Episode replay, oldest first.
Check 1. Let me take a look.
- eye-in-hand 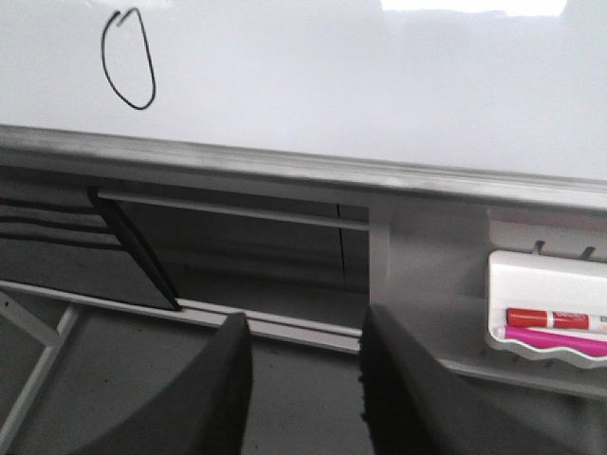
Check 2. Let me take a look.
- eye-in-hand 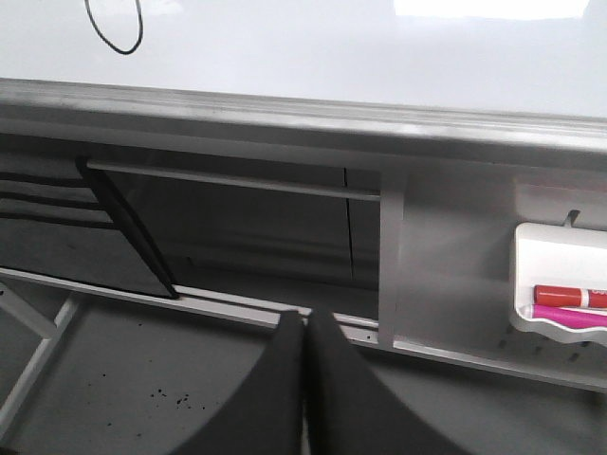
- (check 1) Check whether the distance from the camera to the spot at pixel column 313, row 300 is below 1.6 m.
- yes
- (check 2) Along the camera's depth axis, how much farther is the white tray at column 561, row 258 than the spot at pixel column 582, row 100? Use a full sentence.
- The white tray at column 561, row 258 is 0.116 m farther back.
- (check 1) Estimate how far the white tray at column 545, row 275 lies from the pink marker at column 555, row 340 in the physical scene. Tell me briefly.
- Roughly 0.060 m.
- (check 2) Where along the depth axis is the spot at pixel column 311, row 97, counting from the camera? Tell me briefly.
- 0.296 m from the camera.
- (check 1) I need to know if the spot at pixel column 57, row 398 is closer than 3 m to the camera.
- yes
